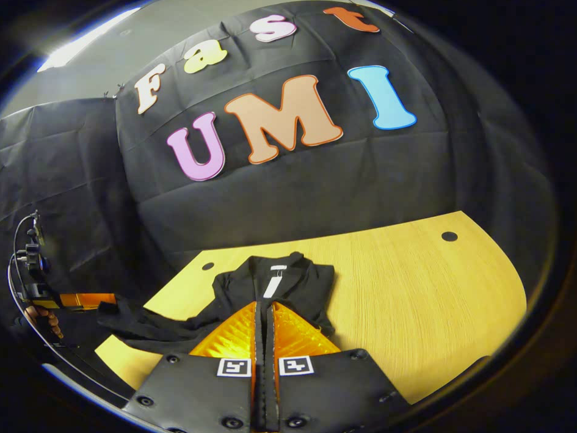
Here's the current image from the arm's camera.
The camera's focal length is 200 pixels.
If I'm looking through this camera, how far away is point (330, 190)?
roughly 26.3 inches

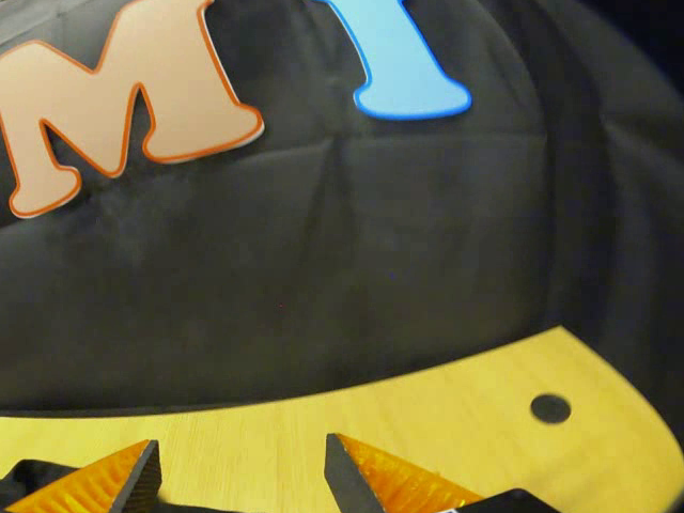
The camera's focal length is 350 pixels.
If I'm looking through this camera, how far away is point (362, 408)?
roughly 14.3 inches

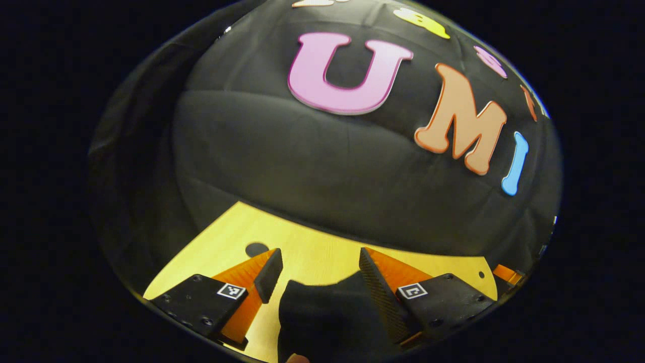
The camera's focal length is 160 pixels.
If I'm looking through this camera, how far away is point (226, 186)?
roughly 17.7 inches

